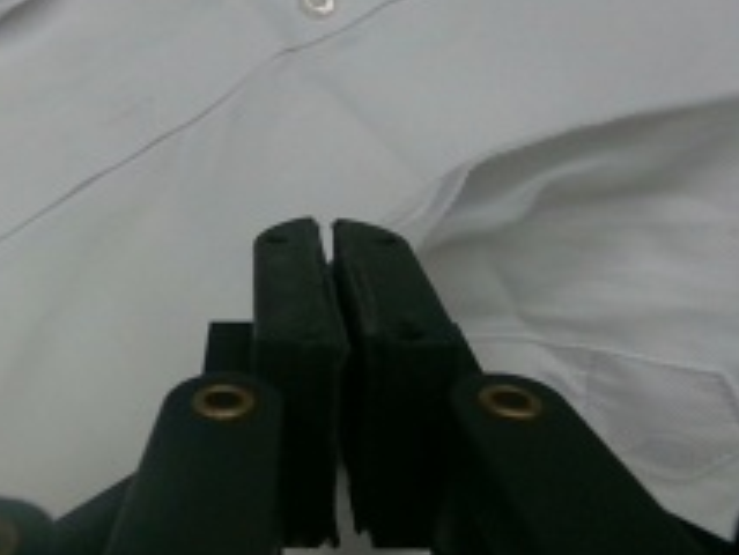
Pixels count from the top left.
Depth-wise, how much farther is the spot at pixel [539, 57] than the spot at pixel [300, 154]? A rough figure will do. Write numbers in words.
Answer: Three centimetres.
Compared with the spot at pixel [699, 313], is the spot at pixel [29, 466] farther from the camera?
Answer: No.
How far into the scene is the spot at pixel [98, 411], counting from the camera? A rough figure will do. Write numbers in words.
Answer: Sixteen centimetres.
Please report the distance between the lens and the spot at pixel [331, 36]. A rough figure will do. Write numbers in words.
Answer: Twenty-one centimetres.
